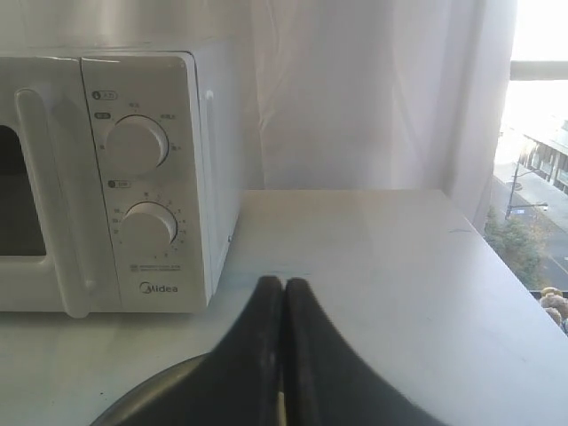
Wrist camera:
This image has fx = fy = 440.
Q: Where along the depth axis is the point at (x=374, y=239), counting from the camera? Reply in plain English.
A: The point at (x=374, y=239) sits 59.6 centimeters from the camera.
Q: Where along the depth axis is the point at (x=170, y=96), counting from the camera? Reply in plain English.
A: The point at (x=170, y=96) sits 33.0 centimeters from the camera.
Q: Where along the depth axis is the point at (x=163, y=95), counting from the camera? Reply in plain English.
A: The point at (x=163, y=95) sits 33.0 centimeters from the camera.
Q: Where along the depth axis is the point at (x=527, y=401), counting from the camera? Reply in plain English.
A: The point at (x=527, y=401) sits 33.3 centimeters from the camera.
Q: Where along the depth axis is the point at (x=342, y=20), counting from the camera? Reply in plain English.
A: The point at (x=342, y=20) sits 70.3 centimeters from the camera.
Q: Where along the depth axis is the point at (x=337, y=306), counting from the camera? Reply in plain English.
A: The point at (x=337, y=306) sits 45.2 centimeters from the camera.
